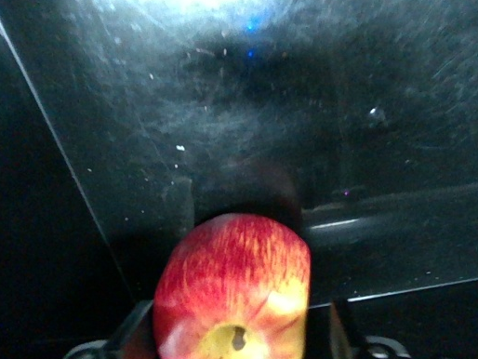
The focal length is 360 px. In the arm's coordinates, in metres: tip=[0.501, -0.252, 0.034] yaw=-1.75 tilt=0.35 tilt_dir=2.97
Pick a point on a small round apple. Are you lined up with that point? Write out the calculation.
Small round apple: pixel (232, 313)
Going straight down, the gripper lands at: (245, 312)
Error right in the picture ~ -0.002 m
Error up in the picture ~ 0.022 m
Picture right, in the arm's axes = (cos(yaw), sin(yaw)) = (cos(-1.75), sin(-1.75)) = (-0.178, -0.984)
Picture up, in the arm's axes = (-sin(yaw), cos(yaw)) = (0.984, -0.178)
Move = error right * picture right + error up * picture up = -0.002 * (-0.178, -0.984) + 0.022 * (0.984, -0.178) = (0.022, -0.002) m
New position = tip + move = (0.501, -0.252) + (0.022, -0.002) = (0.523, -0.254) m
Distance to move = sqrt(0.022**2 + (-0.002)**2) = 0.022 m
Lined up (within 0.02 m)? 0.022 >= 0.02, so no
